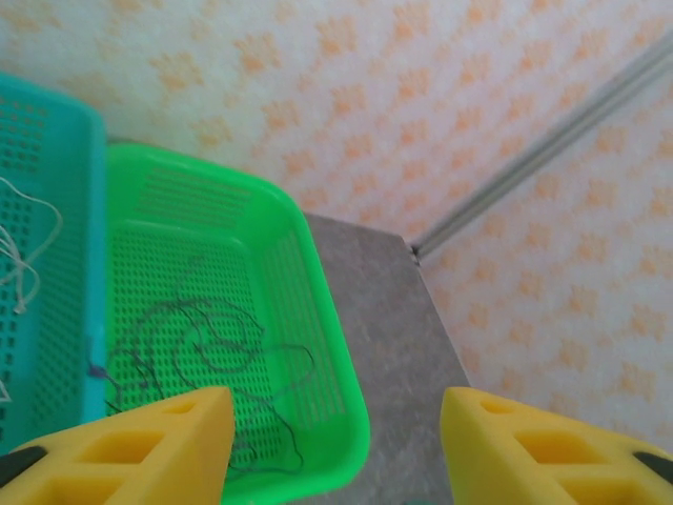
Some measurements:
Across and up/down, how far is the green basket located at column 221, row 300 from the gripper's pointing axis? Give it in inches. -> Left by 5.6 in, down by 8.0 in.
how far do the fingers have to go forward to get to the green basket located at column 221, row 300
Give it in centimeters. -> 36.4 cm.
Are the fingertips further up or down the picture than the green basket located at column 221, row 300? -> Down.
